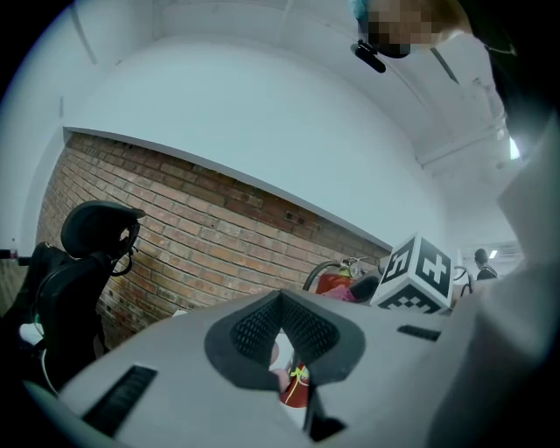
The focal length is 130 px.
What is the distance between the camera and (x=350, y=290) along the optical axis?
22.9 cm

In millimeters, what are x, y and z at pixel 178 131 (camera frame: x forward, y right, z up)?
(441, -464, 425)

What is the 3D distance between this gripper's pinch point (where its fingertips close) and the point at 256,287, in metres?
0.571

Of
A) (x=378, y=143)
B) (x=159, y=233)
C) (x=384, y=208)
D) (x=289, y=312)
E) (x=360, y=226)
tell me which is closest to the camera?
(x=289, y=312)

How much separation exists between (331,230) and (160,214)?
3.058 ft

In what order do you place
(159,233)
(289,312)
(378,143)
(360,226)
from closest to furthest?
(289,312)
(159,233)
(360,226)
(378,143)

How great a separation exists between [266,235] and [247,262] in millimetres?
159

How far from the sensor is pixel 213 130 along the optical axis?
0.487 metres

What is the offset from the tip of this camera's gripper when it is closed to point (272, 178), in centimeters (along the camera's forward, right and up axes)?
(43.3, -3.8, 24.7)

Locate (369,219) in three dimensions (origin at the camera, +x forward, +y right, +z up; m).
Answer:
(0.689, 0.528, 0.031)

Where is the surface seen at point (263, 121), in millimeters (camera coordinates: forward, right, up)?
(557, -79, 514)

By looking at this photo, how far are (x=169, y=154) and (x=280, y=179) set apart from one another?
1.902 feet

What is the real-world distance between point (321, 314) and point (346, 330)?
18mm

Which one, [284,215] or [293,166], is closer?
[293,166]

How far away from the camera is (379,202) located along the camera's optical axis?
2.403 feet

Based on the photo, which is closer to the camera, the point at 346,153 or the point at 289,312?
the point at 289,312

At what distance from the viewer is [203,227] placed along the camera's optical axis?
0.572m

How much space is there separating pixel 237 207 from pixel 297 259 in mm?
406

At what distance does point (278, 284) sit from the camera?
2.097 ft

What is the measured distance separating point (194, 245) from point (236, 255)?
0.204 meters

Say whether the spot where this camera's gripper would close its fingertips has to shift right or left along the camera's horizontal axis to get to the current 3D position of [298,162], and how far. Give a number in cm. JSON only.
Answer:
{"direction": "right", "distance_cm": 8.2}

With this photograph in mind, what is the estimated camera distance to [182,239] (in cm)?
53.5

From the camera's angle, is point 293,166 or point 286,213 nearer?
point 293,166

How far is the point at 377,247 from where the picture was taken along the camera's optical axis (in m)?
0.889

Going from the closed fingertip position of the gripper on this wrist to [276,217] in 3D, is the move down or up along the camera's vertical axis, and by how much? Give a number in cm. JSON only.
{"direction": "up", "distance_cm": 9.0}

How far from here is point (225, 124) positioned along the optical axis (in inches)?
19.85

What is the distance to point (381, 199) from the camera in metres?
0.745
